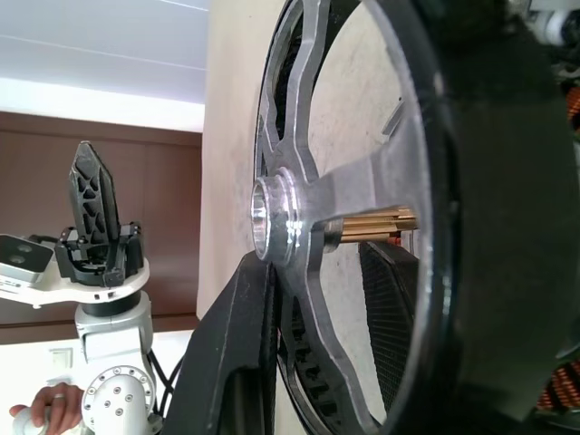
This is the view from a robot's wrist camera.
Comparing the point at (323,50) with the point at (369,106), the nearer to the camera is the point at (323,50).
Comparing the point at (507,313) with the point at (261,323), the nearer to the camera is the point at (507,313).
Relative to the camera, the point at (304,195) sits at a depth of three inches.
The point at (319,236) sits three inches from the camera.
